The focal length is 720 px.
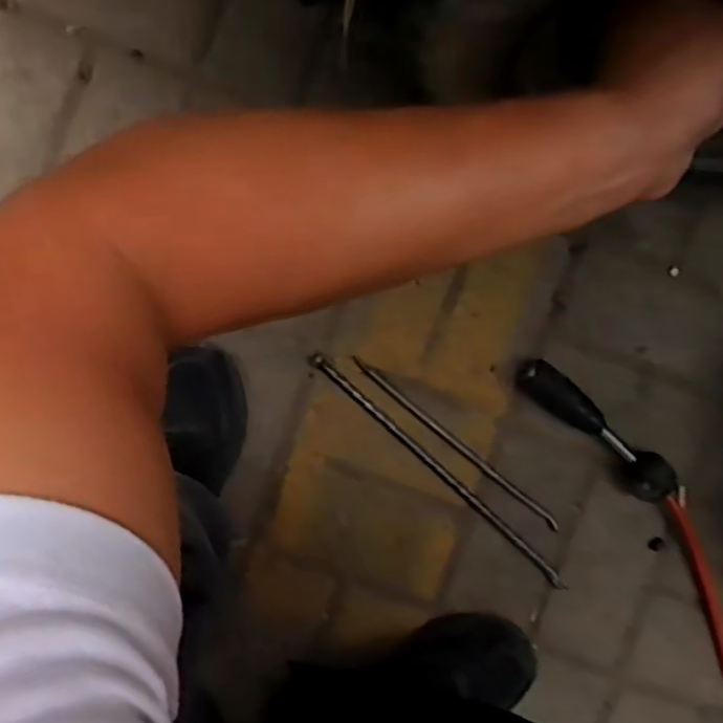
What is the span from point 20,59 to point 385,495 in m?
0.53

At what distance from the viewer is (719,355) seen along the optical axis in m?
0.62

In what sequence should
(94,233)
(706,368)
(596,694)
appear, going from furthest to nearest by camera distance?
(596,694) > (706,368) > (94,233)

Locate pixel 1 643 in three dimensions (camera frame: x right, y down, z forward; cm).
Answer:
(-7.1, 5.6, 14.2)

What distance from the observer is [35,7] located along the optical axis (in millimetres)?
663

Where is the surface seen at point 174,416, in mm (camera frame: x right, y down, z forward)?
(-162, 48, 620)

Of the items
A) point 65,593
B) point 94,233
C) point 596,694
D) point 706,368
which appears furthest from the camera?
point 596,694

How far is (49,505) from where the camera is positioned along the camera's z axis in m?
0.17

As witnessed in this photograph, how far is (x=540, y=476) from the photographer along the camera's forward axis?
27.28 inches

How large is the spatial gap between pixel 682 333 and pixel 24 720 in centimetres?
61.7

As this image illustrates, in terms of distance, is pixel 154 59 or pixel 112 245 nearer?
pixel 112 245

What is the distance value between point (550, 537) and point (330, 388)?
253mm

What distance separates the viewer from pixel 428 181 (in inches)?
10.51

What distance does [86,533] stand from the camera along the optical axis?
169mm

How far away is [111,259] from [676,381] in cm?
57.3

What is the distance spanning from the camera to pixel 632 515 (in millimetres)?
677

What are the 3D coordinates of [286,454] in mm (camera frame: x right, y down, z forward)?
(-72, 89, 691)

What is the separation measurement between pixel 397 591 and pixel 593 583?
0.616 ft

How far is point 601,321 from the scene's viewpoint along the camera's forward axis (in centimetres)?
67.0

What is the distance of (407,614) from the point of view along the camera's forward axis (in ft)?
2.31

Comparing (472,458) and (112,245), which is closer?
(112,245)

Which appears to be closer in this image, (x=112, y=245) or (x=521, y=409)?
(x=112, y=245)

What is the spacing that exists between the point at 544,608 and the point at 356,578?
0.18 metres
